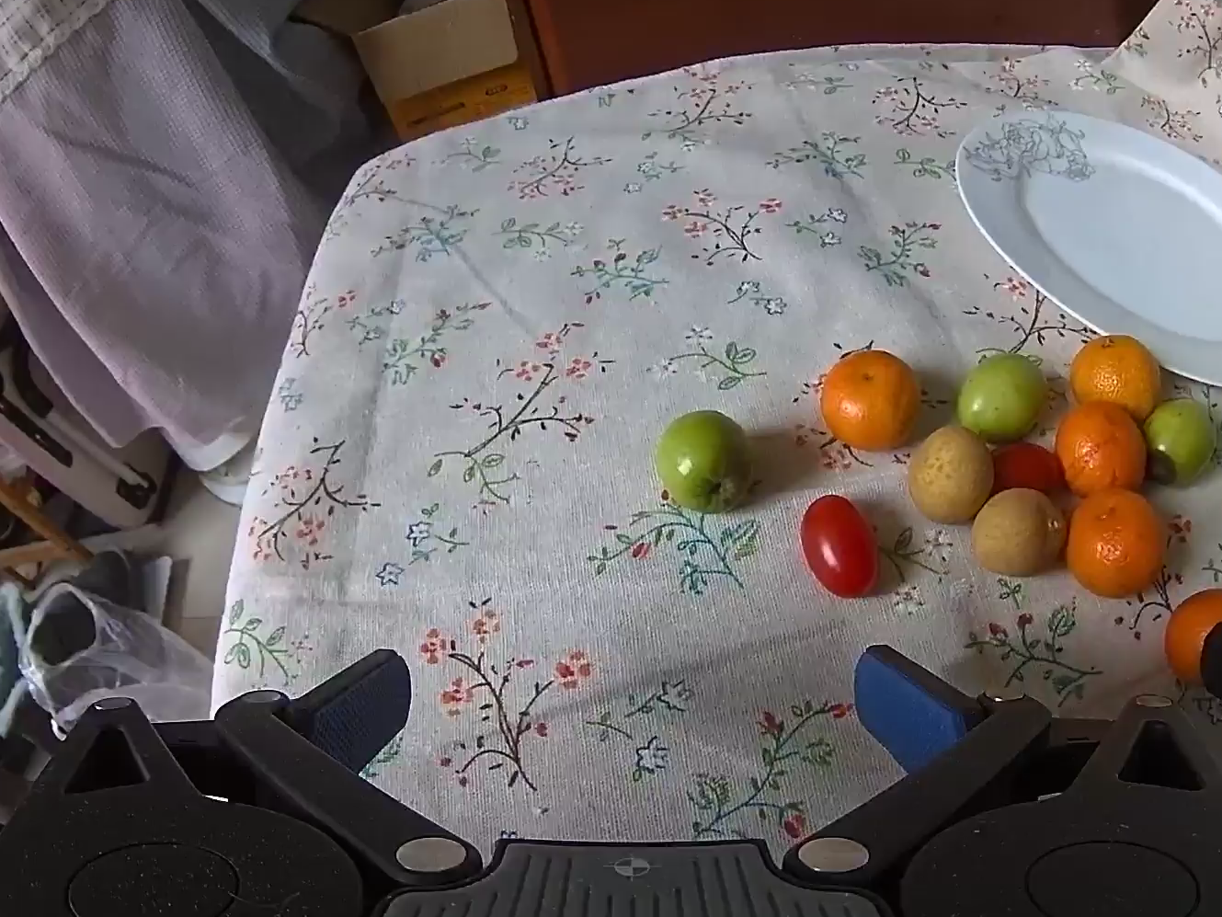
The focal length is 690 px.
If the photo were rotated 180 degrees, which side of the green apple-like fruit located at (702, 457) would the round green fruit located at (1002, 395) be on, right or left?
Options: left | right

left

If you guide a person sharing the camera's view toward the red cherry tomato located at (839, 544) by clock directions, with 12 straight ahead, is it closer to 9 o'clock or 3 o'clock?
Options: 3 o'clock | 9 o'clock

3 o'clock

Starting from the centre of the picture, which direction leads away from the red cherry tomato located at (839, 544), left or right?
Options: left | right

left

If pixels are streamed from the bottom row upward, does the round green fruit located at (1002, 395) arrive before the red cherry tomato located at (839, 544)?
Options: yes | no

no

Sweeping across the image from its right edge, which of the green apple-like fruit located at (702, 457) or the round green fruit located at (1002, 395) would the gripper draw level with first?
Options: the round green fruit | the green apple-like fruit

the round green fruit

